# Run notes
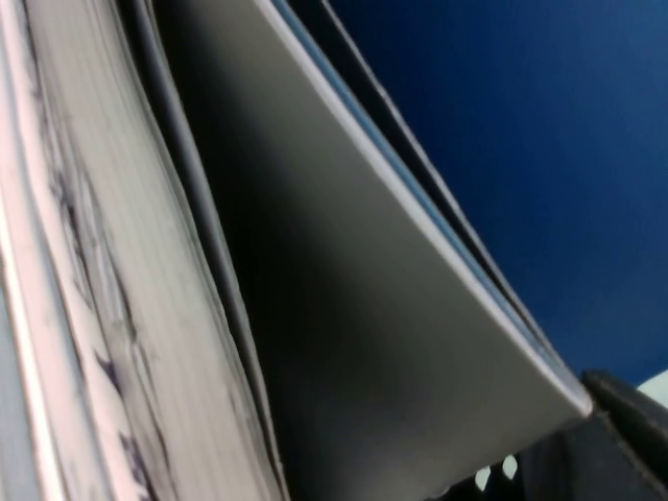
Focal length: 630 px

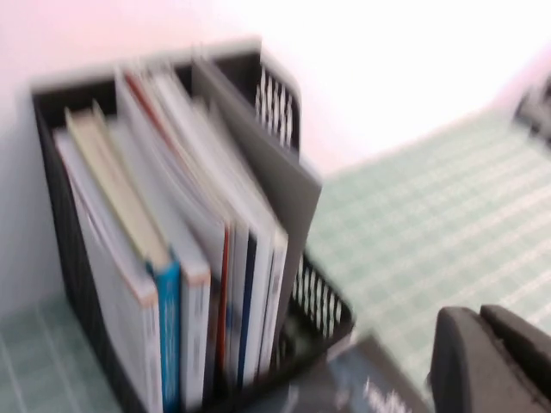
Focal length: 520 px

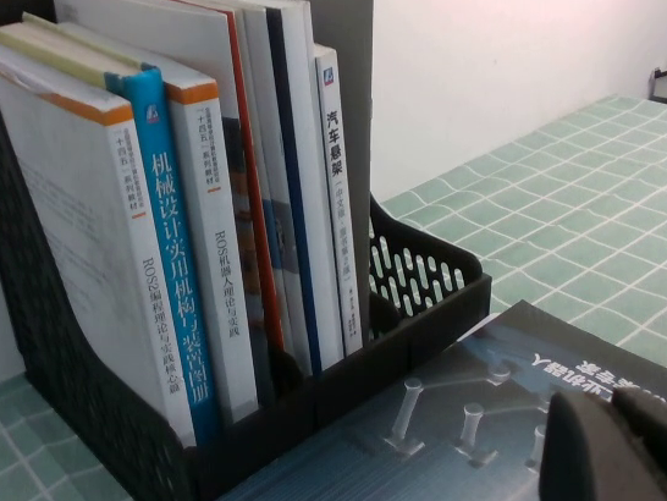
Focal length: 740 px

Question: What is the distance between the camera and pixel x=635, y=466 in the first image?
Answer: The estimated depth of pixel x=635, y=466 in the first image from the camera is 8.1 centimeters.

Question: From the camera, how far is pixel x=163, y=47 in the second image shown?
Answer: The picture puts pixel x=163, y=47 in the second image shown at a depth of 53.4 centimeters.

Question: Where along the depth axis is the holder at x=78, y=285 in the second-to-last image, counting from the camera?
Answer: The distance from the camera to the holder at x=78, y=285 in the second-to-last image comes out to 58.4 centimeters.

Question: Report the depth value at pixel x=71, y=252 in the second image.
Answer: Pixel x=71, y=252 in the second image sits 55.9 centimeters from the camera.

